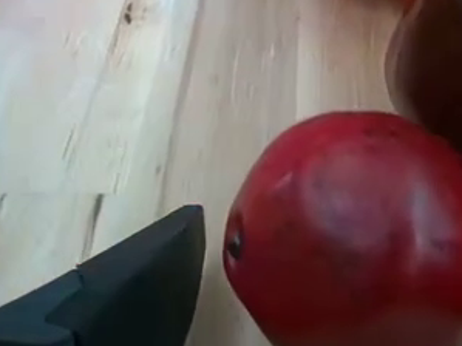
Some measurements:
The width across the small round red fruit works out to 44 millimeters.
